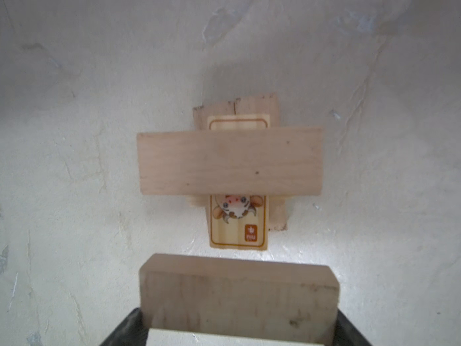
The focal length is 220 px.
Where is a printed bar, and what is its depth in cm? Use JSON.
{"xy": [238, 224], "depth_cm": 10.7}
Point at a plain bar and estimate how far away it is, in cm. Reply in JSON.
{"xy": [230, 162], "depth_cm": 8.9}
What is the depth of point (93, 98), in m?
0.154
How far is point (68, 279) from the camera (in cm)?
18.0
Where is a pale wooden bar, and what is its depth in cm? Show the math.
Location: (238, 293)
Edge pixels: (139, 287), (337, 307)
Size in the image = sqrt((337 - 139)**2 + (307 - 287)**2) = 199 px
Actual size ~ 7.4 cm
Depth = focal length * actual size / size in the image = 220 * 7.4 / 199 = 8.2 cm
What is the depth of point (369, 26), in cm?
12.5
